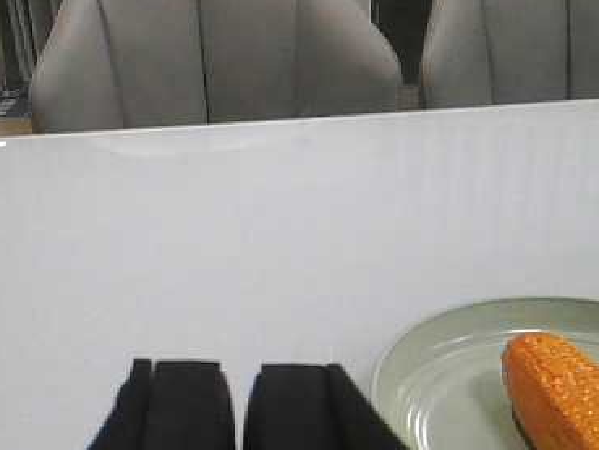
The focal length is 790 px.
> Report the depth value at point [204, 76]. (Unit: inches)
44.4 in
> Identify the one closer to the camera: point [552, 246] or the plate at pixel [450, 384].
The plate at pixel [450, 384]
> Judging from the image, how far is the plate at pixel [450, 384] from point [544, 368] (inches)?
2.3 in
